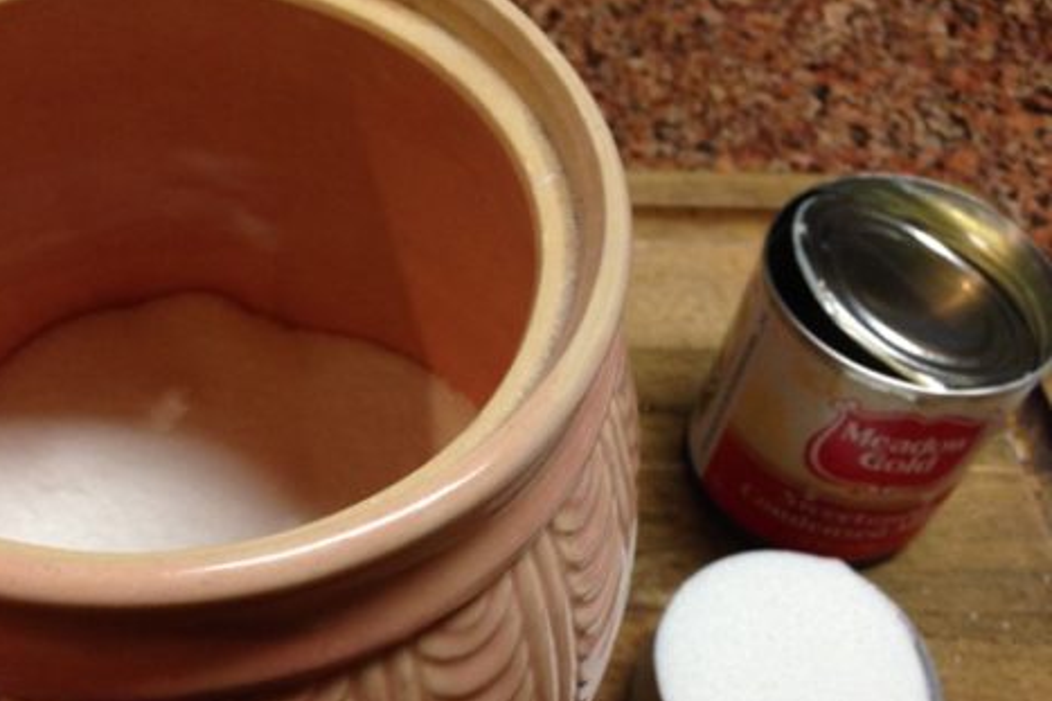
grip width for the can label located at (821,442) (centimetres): 7
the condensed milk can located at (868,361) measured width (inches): 3
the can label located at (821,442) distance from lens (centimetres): 56
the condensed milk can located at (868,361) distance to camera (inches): 22
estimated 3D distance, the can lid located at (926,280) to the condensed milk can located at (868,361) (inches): 2
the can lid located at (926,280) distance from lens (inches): 23
